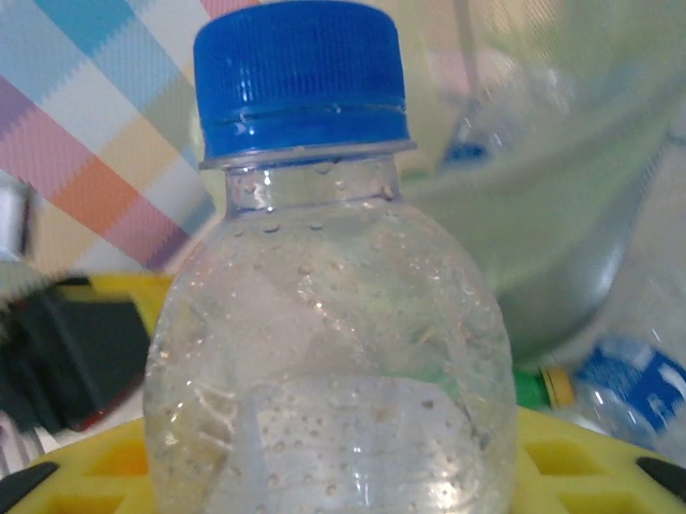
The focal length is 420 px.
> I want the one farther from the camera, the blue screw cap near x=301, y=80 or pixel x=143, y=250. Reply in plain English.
pixel x=143, y=250
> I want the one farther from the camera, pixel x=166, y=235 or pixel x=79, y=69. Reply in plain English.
pixel x=166, y=235
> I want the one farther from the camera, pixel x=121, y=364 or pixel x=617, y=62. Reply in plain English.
pixel x=617, y=62
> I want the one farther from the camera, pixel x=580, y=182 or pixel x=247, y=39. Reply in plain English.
pixel x=580, y=182
